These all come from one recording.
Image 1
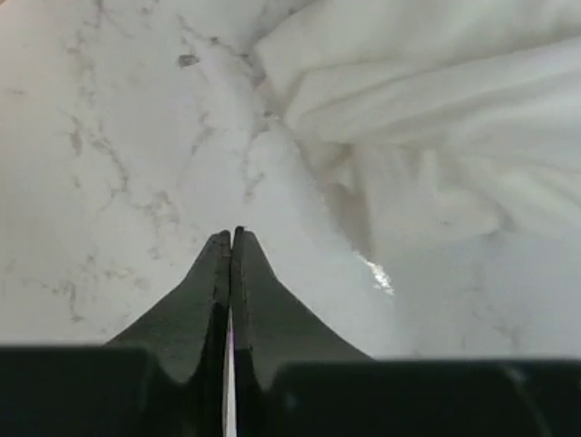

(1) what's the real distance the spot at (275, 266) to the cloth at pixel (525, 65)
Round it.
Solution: About 14 cm.
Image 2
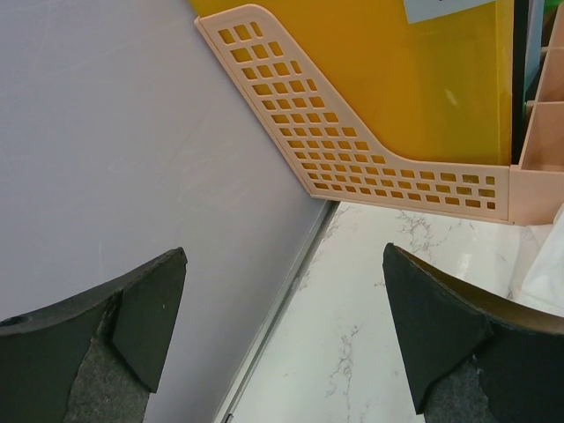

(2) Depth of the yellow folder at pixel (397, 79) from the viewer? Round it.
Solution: About 28 cm.
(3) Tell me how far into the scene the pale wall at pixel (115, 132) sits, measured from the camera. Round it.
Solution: About 29 cm.
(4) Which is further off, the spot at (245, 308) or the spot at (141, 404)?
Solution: The spot at (245, 308).
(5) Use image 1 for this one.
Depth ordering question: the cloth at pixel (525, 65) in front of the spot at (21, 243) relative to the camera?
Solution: Yes.
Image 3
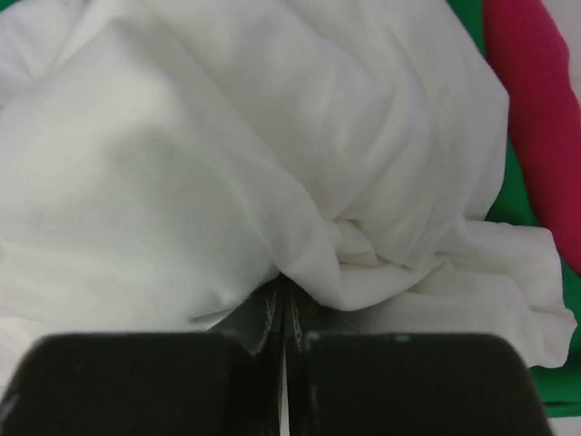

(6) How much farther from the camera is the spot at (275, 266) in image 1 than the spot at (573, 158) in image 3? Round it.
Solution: 13 cm.
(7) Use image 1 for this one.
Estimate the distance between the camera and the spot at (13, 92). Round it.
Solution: About 28 cm.
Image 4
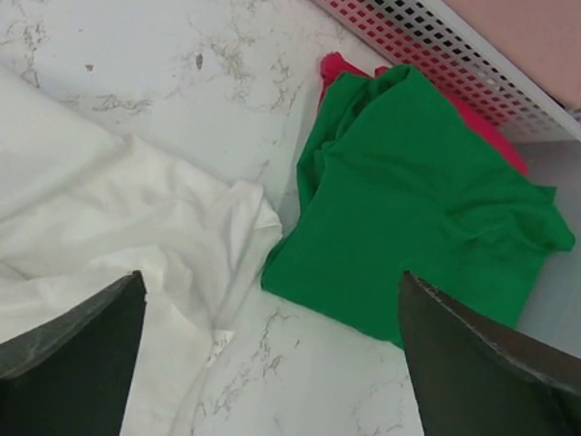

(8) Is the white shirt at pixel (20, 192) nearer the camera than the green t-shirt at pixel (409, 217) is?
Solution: Yes.
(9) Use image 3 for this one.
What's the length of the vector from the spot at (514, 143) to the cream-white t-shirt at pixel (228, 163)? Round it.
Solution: About 14 cm.
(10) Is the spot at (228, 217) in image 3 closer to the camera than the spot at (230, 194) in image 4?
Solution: Yes.
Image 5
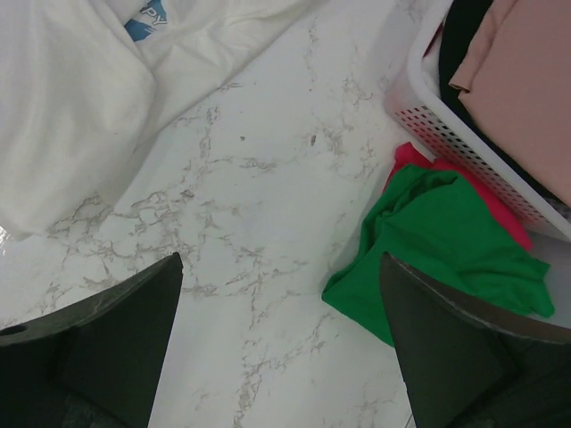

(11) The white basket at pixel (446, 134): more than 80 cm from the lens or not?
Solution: No.
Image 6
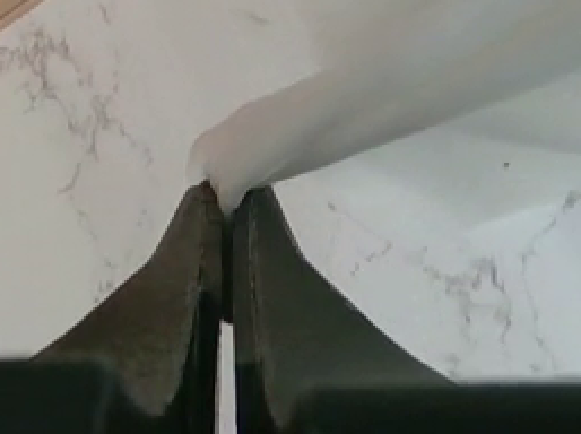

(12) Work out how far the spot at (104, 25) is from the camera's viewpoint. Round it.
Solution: About 28 cm.
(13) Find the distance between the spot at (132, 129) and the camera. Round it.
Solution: About 29 cm.
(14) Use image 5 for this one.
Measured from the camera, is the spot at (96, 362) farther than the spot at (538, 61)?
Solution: No.
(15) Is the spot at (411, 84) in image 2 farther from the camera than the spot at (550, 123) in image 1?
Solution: Yes.
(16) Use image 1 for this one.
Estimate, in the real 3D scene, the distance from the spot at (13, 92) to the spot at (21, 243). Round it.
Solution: About 8 cm.
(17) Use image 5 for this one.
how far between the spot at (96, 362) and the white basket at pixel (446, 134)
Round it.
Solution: About 37 cm.
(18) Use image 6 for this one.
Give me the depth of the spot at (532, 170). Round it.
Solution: About 22 cm.
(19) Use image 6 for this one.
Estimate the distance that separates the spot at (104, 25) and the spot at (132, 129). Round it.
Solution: About 4 cm.
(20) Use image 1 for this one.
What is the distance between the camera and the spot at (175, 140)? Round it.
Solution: About 28 cm.
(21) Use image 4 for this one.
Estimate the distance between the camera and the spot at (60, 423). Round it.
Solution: About 9 cm.
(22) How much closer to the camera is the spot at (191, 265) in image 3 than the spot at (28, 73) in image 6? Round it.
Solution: 20 cm.
